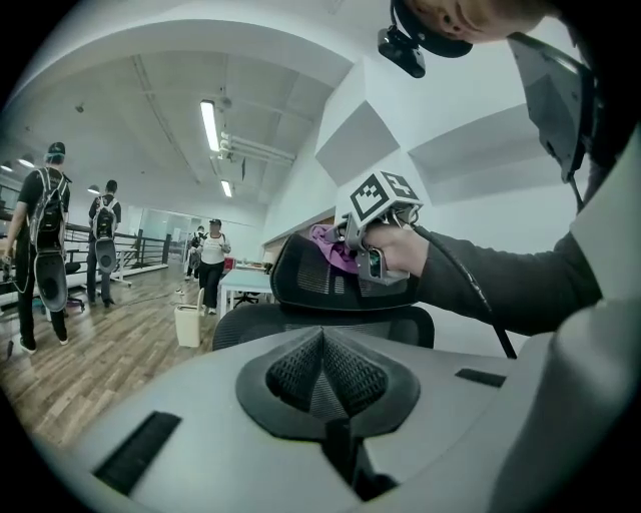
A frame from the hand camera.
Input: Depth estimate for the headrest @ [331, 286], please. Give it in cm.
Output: Approximately 31 centimeters
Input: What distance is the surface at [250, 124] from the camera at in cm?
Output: Approximately 201 centimeters
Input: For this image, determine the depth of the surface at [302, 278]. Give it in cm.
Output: Approximately 28 centimeters
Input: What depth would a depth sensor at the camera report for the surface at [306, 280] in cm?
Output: Approximately 28 centimeters
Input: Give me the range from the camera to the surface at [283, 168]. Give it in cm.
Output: Approximately 302 centimeters
